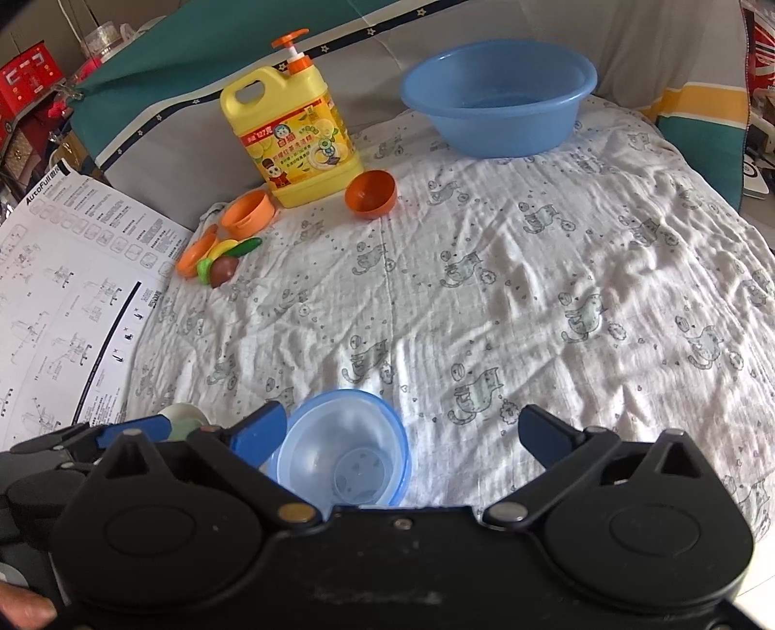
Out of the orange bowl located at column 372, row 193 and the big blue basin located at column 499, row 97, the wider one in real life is the big blue basin.
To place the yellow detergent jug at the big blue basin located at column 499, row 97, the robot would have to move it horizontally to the right in the image.
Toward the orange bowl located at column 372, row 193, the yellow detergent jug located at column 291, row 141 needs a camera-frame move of 4.7 inches right, 3.5 inches down and 0.2 inches back.
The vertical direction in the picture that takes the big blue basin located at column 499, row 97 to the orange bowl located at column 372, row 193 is down.
